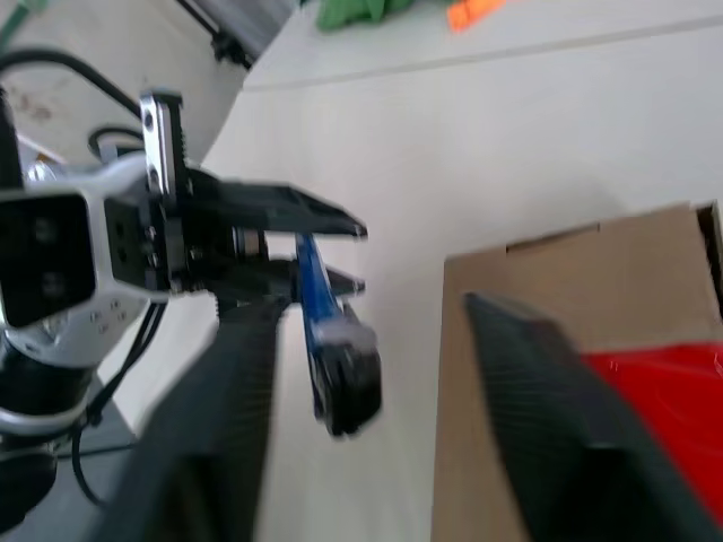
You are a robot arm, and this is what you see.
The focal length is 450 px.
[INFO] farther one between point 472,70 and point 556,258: point 472,70
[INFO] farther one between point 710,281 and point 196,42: point 196,42
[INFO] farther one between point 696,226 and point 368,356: point 696,226
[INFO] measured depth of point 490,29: 0.367 m
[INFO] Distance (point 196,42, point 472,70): 0.798 m
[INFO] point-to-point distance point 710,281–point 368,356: 0.101 m
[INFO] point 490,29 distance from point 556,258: 0.287 m
